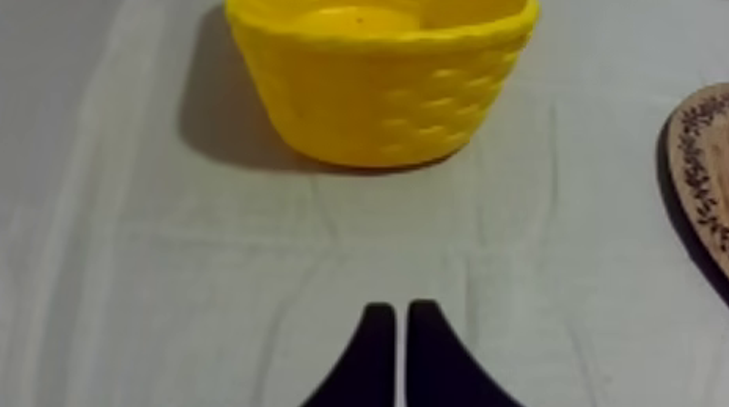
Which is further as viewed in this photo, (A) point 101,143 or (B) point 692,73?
(B) point 692,73

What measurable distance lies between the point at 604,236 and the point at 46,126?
1.346 ft

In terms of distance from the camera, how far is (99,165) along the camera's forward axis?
0.393 metres

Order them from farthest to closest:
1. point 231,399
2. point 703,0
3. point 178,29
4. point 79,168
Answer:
point 703,0
point 178,29
point 79,168
point 231,399

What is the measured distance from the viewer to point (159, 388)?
0.285 metres

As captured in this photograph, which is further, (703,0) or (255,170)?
(703,0)

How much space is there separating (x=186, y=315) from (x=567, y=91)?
351 mm

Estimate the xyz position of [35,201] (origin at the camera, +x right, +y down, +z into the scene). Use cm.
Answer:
(-22.2, 0.0, 36.6)

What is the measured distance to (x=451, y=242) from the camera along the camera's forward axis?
366 mm

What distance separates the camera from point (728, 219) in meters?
0.379

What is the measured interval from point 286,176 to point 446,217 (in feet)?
0.350

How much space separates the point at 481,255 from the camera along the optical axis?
1.181 ft

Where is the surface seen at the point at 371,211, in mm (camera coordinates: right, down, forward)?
(4, 5, 379)

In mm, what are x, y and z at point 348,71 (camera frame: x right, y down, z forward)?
(-9, -72, 326)

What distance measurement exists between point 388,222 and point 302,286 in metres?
0.072

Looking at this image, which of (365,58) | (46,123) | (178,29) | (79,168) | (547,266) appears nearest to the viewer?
(365,58)

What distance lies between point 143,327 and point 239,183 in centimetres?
11.9

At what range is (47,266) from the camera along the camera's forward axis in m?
0.332

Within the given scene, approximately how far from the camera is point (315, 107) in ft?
1.162

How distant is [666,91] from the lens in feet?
1.638

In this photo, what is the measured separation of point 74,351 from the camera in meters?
0.294

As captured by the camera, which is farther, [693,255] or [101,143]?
[101,143]

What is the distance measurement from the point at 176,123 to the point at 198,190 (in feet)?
0.238
